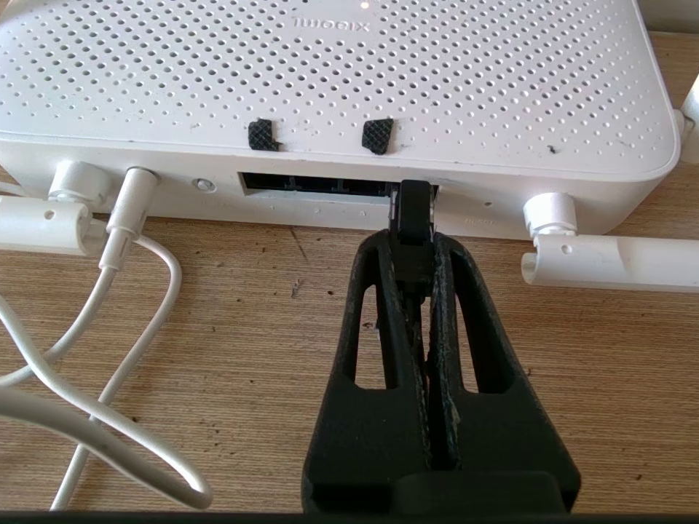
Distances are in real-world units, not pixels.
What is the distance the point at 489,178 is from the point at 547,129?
0.86 inches

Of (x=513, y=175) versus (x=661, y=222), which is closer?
(x=513, y=175)

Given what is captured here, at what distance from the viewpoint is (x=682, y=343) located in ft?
0.46

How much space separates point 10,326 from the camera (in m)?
0.12

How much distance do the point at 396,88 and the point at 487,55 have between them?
3.1cm

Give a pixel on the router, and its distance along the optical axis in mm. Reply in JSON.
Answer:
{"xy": [312, 88], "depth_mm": 132}

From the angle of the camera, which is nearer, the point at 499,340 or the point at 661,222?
the point at 499,340

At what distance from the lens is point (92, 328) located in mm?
143

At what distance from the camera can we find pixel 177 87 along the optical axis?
0.13 metres

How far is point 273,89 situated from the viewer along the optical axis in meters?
0.13

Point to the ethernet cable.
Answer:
(412, 217)

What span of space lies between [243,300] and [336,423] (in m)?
0.08

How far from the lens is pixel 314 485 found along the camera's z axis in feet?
0.22

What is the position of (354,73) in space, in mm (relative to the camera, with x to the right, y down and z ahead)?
(2, -53, 135)

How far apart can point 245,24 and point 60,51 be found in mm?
53

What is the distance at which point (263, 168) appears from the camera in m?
0.13

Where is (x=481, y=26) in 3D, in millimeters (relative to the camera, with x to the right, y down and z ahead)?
(40, -71, 143)

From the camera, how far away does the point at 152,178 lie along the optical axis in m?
0.14
